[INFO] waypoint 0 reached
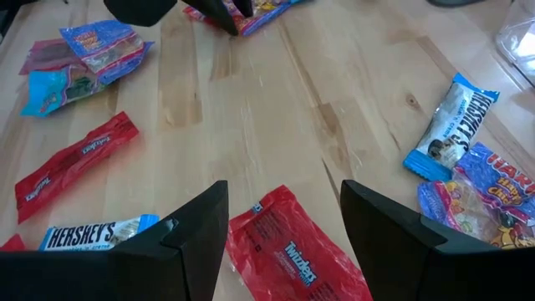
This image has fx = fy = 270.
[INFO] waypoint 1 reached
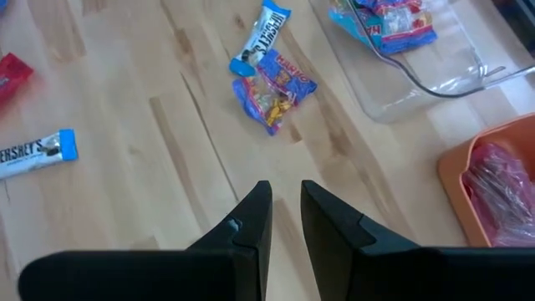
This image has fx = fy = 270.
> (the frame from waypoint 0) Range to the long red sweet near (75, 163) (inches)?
9
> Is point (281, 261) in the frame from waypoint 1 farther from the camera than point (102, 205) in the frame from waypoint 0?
Yes
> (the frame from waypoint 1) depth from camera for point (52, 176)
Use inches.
11
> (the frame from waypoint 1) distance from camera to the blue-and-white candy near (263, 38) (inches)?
11
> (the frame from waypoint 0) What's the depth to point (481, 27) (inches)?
10
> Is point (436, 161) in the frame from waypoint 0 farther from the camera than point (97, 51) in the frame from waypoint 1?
No
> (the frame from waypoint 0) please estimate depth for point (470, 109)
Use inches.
7
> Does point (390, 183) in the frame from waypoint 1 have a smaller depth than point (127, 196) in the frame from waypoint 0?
No
